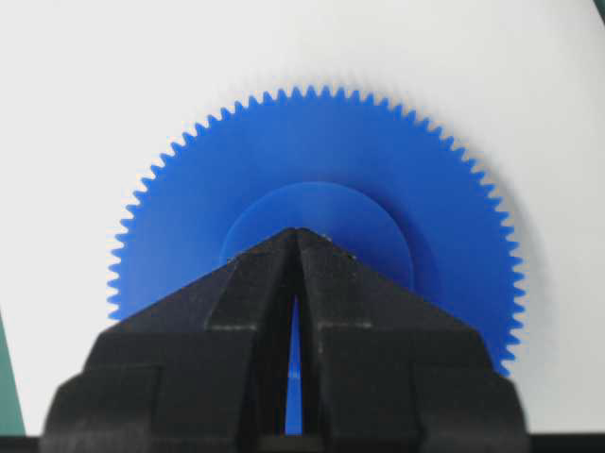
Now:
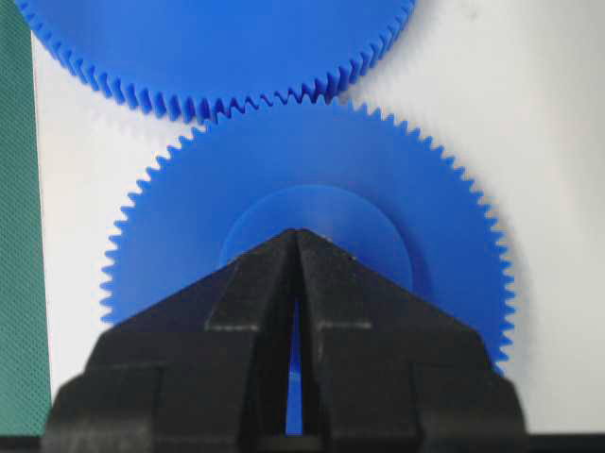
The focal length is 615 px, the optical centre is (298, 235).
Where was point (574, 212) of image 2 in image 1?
out of view
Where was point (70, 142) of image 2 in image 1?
out of view
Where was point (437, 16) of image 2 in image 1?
out of view
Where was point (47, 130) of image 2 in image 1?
out of view
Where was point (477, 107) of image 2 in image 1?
out of view
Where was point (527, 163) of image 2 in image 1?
out of view
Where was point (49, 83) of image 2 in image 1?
out of view
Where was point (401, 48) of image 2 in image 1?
out of view
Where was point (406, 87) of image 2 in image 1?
out of view
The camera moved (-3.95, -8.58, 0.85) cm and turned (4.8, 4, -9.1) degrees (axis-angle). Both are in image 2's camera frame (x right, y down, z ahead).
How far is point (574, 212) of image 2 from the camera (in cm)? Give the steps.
In image 1: out of view, so can't triangulate
Depth ≈ 20.6 cm
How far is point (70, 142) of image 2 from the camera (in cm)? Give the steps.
In image 1: out of view, so can't triangulate
Depth ≈ 19.0 cm
